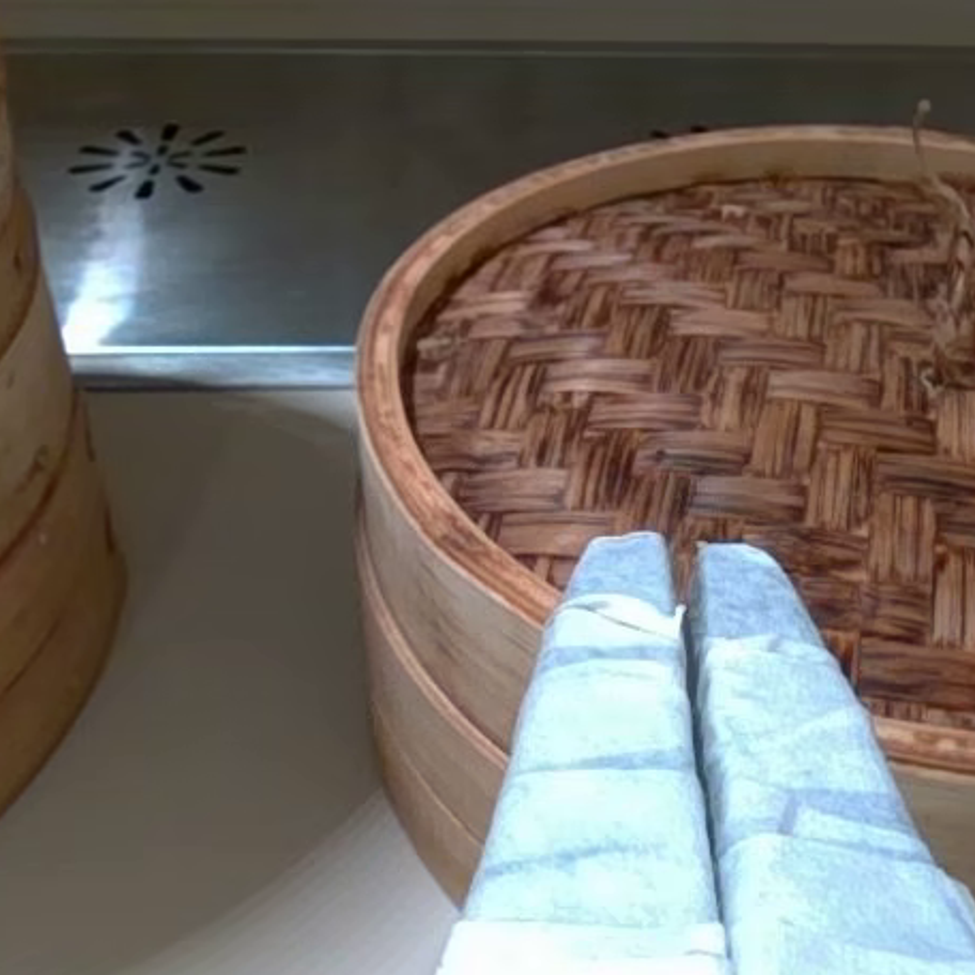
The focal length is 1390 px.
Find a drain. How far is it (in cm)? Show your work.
Pixel: (140, 159)
Edge pixels: (69, 170), (246, 153)
Size in pixels = √((246 − 69)² + (170 − 153)²) = 178 px
True size ≈ 7.6 cm
Depth = focal length × true size ÷ size in pixels = 1390 × 7.6 ÷ 178 = 59.3 cm
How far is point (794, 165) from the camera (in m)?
0.40
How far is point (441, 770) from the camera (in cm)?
32.0
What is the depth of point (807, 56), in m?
0.68
